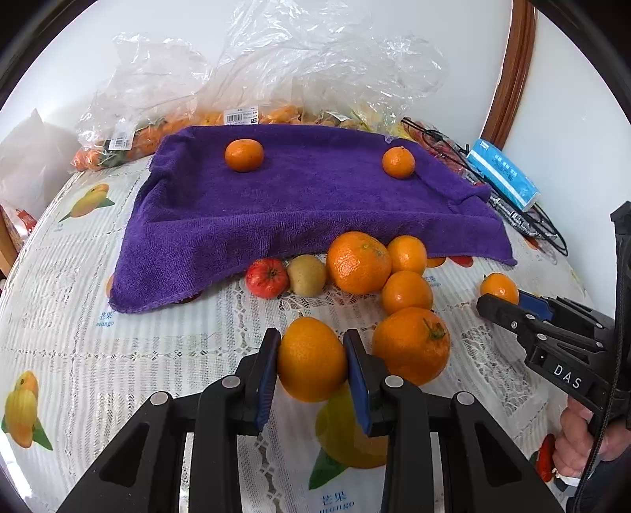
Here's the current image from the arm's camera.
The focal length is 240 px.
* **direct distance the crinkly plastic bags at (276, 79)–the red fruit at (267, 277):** 30cm
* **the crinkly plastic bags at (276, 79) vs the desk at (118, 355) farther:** the crinkly plastic bags
